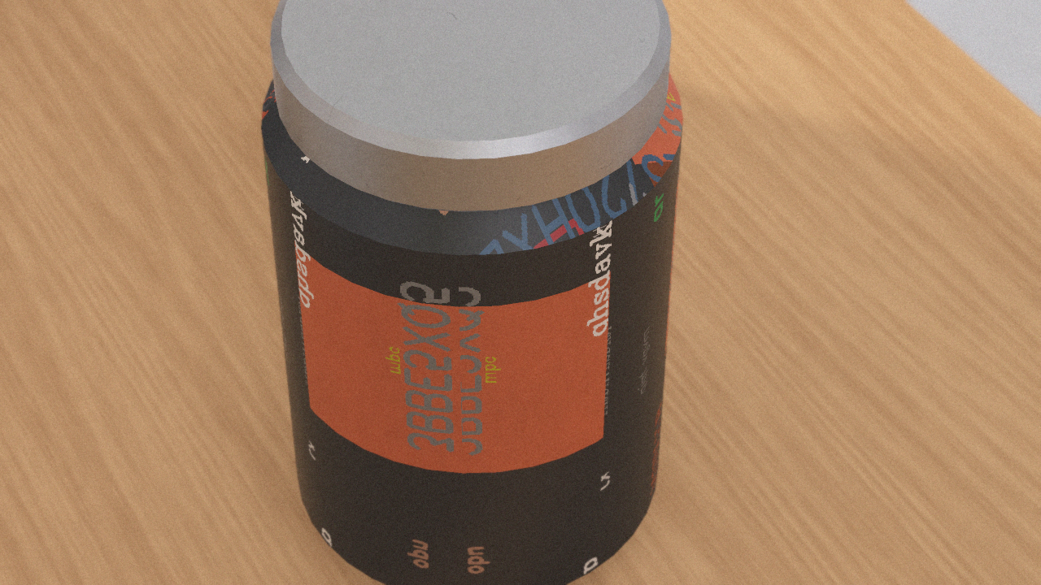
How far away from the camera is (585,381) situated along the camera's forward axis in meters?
0.38

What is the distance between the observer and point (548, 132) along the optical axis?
0.34m

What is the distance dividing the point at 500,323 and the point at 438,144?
0.04 m

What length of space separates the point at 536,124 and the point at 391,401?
0.06 metres

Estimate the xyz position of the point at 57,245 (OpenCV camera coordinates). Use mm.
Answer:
(-106, -11, 496)

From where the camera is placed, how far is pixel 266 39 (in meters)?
0.55

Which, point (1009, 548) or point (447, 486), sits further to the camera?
point (1009, 548)

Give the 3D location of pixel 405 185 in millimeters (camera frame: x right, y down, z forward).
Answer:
(-18, -17, 347)

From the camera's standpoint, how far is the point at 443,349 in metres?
0.37

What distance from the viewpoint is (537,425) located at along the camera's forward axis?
383mm

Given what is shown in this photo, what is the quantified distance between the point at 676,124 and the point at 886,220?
0.14 m

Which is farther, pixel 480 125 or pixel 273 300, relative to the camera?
pixel 273 300

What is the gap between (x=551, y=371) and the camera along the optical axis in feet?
1.23

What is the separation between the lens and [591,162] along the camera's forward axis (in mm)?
350

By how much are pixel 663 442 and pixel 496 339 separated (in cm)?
9.7

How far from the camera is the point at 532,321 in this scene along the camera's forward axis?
36.5 cm

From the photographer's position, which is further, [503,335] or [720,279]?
[720,279]
